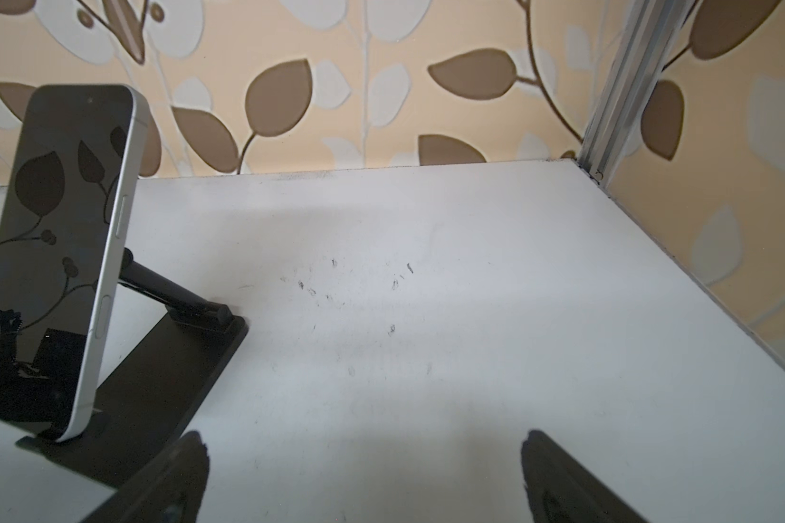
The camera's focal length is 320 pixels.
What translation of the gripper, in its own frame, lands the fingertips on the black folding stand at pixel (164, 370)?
Go 13.7 cm left, 7.0 cm down and 10.4 cm forward.

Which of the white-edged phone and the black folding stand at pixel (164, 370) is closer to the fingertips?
My pick is the white-edged phone.

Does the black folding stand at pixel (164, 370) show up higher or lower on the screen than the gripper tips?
The black folding stand at pixel (164, 370) is higher in the frame.

